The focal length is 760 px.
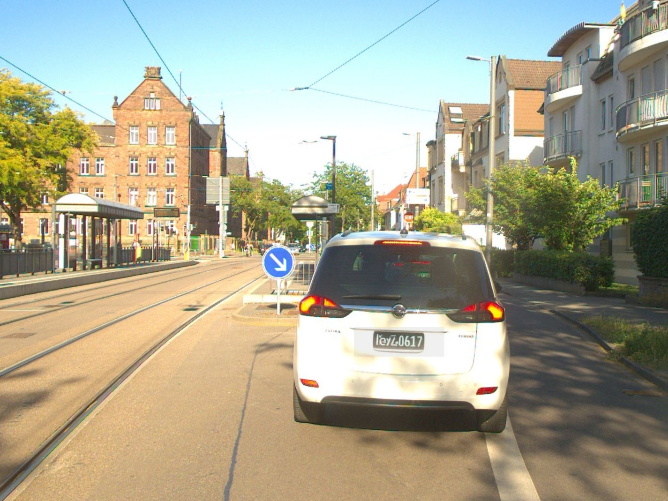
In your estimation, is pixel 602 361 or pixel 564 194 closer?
pixel 602 361

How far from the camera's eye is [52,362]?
997cm

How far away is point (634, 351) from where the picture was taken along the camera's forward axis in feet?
35.2

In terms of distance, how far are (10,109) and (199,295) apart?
4310cm

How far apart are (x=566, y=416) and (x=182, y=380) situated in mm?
4202

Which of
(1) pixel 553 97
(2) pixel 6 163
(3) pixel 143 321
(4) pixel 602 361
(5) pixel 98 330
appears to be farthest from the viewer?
(2) pixel 6 163

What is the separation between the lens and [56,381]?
864 cm

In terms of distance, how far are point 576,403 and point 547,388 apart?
87 centimetres

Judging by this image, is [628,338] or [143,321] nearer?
[628,338]

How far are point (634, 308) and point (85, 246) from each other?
25.7m

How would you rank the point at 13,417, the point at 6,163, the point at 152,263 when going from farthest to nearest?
the point at 6,163, the point at 152,263, the point at 13,417

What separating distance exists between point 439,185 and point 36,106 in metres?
34.7

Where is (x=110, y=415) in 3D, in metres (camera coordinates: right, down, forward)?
(-2.02, 1.43, 6.99)

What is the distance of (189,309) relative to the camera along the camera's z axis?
1790cm

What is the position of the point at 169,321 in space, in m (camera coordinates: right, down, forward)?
(-3.26, 1.35, 15.25)

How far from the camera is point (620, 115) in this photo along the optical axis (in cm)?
2855

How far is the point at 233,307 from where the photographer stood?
18353 mm

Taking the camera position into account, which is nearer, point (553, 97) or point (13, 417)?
point (13, 417)

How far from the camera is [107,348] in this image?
1120cm

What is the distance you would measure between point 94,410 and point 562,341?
821 cm

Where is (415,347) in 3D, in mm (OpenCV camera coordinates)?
(626, 708, 5800)

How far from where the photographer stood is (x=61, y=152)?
56.3m

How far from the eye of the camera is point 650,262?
725 inches
